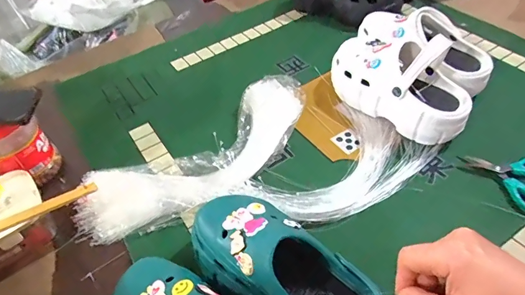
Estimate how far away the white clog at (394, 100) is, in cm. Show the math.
Edge pixels: (335, 92), (467, 92)
True span ≈ 21.9 cm
Apparent span = 467 - 335 = 132 px
Focal length ≈ 380 px
Distance = focal length · true span / apparent span = 380 · 21.9 / 132 = 63.0 cm
